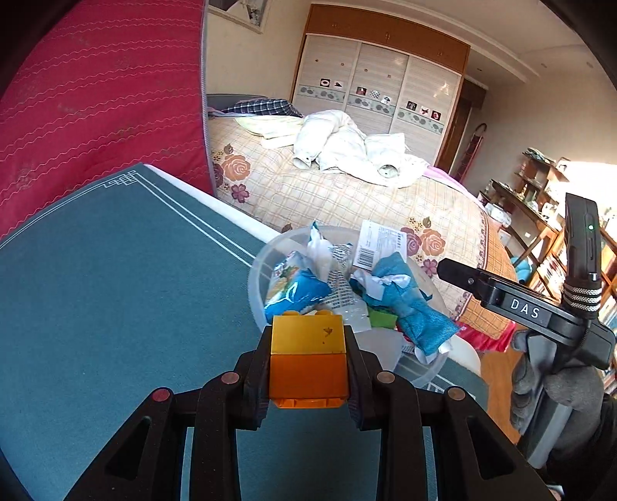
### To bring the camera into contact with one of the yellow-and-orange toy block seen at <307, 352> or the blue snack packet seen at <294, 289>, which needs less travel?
the yellow-and-orange toy block

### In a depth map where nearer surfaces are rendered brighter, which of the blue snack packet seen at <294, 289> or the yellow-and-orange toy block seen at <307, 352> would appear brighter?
the yellow-and-orange toy block

